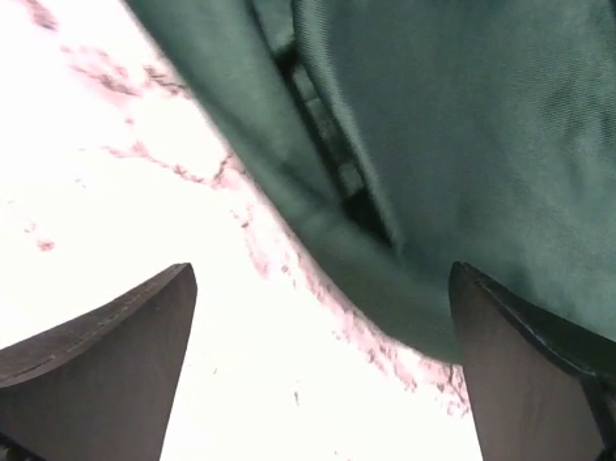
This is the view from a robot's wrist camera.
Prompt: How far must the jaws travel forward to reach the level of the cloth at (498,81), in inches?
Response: 2.0

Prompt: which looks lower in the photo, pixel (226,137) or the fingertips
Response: The fingertips

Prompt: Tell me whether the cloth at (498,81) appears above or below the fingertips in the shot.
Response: Above

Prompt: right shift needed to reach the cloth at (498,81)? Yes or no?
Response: Yes

